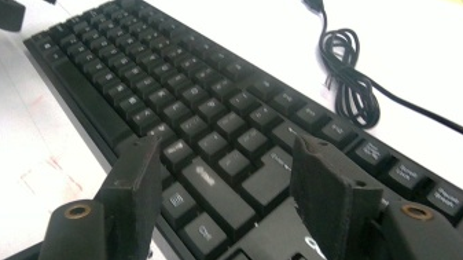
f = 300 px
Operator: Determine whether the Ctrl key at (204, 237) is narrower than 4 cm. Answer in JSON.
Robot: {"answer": true}
